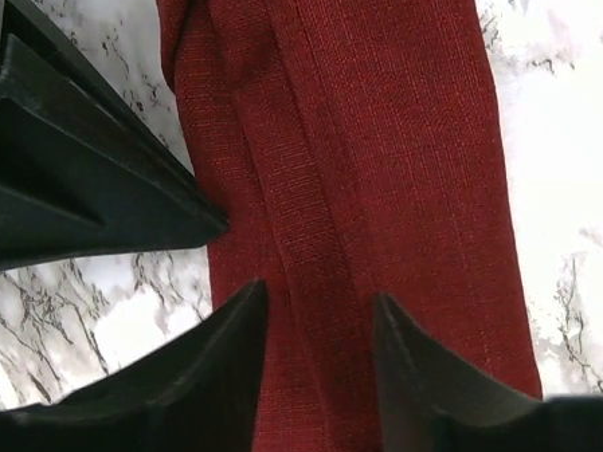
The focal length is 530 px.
Question: Report the depth value at the napkin at (348, 111). I need it in metres. A rough figure will do. Format: JSON
Answer: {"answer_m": 0.15}

Question: Which of these two is further from the camera: the spot at (155, 362), the spot at (169, 242)? Format: JSON
Answer: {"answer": "spot at (169, 242)"}

Question: how far away is the spot at (528, 120) from the camera in this shot
I need it in metres. A rough figure will do. Format: JSON
Answer: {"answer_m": 0.16}

